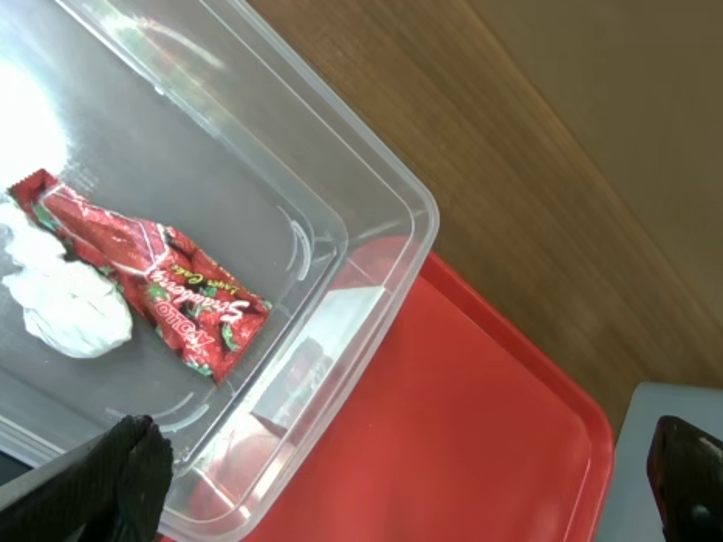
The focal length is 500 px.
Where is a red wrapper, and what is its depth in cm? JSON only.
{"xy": [203, 312], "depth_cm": 27.3}
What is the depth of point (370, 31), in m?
0.393
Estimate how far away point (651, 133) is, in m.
0.472
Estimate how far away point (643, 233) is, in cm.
55.0
